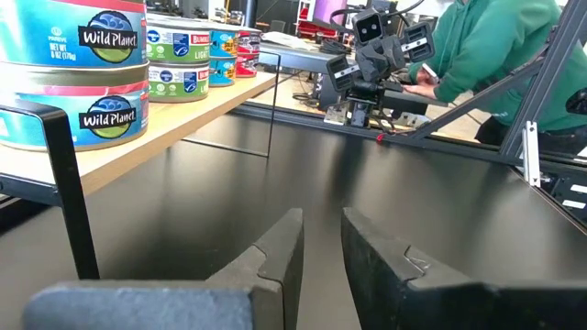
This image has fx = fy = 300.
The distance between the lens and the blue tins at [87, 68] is 0.150 meters.
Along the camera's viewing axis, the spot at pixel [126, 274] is 0.286 meters out.
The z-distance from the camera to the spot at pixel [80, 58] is 0.146 meters.
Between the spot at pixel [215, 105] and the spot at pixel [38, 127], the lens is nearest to the spot at pixel [38, 127].
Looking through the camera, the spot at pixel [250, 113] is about 0.809 meters away.
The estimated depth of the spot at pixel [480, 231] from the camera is 0.437 meters.
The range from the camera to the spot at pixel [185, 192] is 0.429 meters.
